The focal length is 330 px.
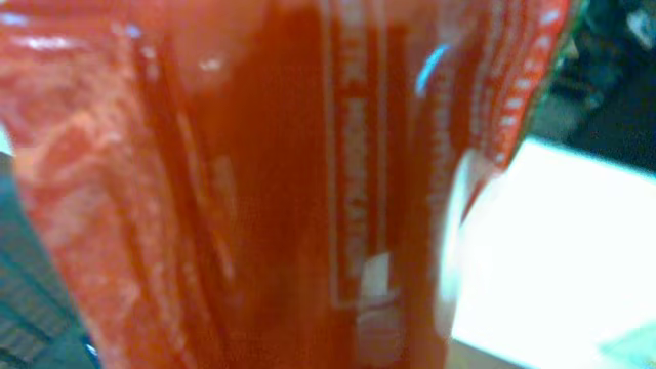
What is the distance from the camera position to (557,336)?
504 millimetres

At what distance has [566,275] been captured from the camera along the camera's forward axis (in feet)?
1.403

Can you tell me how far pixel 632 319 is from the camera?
43.5 centimetres

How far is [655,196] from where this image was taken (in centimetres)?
33.9

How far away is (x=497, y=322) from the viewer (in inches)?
20.73

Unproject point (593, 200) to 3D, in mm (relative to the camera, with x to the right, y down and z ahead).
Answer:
(291, 18, 356)

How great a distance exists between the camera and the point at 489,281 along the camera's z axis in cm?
48.1

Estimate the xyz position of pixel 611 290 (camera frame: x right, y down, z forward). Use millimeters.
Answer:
(363, 136, 418)

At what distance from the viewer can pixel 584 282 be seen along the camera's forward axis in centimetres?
42.4

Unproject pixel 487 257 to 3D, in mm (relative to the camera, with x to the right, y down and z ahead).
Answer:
(222, 102, 453)

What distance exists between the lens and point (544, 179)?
0.361 m

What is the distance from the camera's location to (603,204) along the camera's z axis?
354mm
